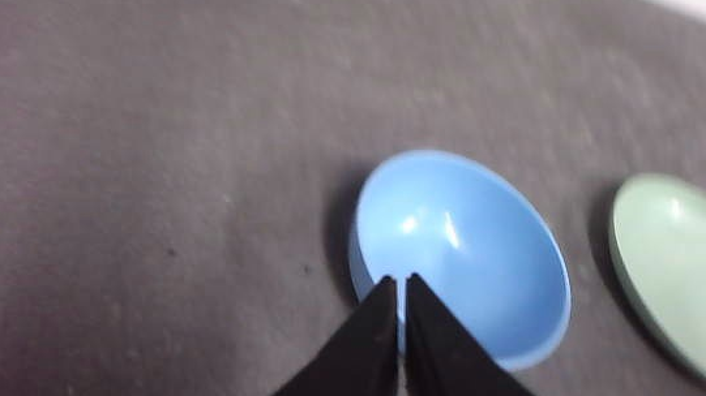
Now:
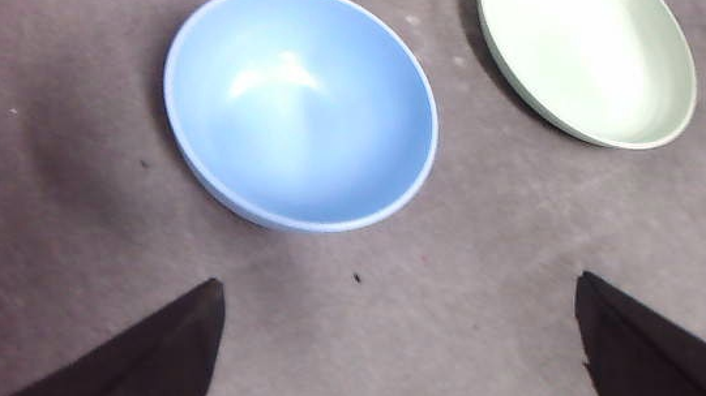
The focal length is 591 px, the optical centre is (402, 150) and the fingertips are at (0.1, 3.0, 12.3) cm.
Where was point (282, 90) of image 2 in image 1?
[433, 245]
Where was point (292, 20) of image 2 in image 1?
[459, 190]
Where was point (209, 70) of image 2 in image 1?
[385, 209]
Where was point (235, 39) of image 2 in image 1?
[411, 192]
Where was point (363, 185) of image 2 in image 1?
[490, 339]
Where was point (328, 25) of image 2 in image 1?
[486, 201]
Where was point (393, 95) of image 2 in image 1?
[530, 274]
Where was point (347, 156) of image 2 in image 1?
[477, 315]
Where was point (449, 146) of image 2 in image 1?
[566, 343]
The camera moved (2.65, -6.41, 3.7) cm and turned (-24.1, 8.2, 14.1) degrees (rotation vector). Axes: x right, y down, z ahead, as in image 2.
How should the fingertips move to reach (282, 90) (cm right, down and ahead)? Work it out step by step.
In image 1: (433, 245)
Lens distortion: small
Without the rotation = (433, 245) rotated by (24.1, -8.2, -14.1) degrees = (339, -6)
Shift in y = -6 - 90 = -96 px
Pixels from centre = -6 - 150 = -156 px
Depth = (focal length · move down - pixels from centre · move ahead) / shift = (591 · (-6.41) - (-156) · 3.7) / (-96) = (-3788.31 - (-577.2)) / (-96) = -3211.11 / (-96) = 33.4 cm
Right of the camera = (x - centre x) · depth / focal length = (282 - 402) · 33.4 / 591 = -6.8 cm
Down from the camera = (y - centre y) · depth / focal length = (90 - 150) · 33.4 / 591 = -3.4 cm
Offset = (right, down, depth) - fingertips = (-6.8, -3.4, 33.4) - (0.1, 3.0, 12.3) = (-6.9, -6.4, 21.1) cm
Between the fingers? no
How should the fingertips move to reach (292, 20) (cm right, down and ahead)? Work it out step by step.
In image 1: (459, 190)
Lens distortion: small
Without the rotation = (459, 190) rotated by (24.1, -8.2, -14.1) degrees = (351, -71)
Shift in y = -71 - 20 = -91 px
Pixels from centre = -71 - 150 = -221 px
Depth = (focal length · move down - pixels from centre · move ahead) / shift = (591 · (-6.41) - (-221) · 3.7) / (-91) = (-3788.31 - (-817.7)) / (-91) = -2970.61 / (-91) = 32.6 cm
Right of the camera = (x - centre x) · depth / focal length = (292 - 402) · 32.6 / 591 = -6.1 cm
Down from the camera = (y - centre y) · depth / focal length = (20 - 150) · 32.6 / 591 = -7.2 cm
Offset = (right, down, depth) - fingertips = (-6.1, -7.2, 32.6) - (0.1, 3.0, 12.3) = (-6.2, -10.2, 20.3) cm
Between the fingers? no
